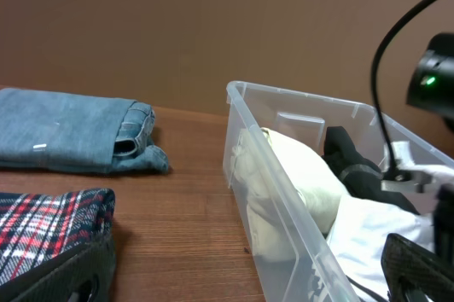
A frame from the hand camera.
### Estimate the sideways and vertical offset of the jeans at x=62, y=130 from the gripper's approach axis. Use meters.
It's 0.245 meters left and 0.064 meters down.

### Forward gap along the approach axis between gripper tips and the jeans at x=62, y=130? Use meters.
0.260 meters.

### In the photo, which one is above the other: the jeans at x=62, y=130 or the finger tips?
In the photo, the jeans at x=62, y=130 is above the finger tips.

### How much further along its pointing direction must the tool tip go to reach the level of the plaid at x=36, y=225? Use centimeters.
Roughly 9.8 centimeters.

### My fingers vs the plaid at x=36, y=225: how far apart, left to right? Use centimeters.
17.0 centimeters left, more or less.

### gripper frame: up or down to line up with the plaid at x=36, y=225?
Move down.

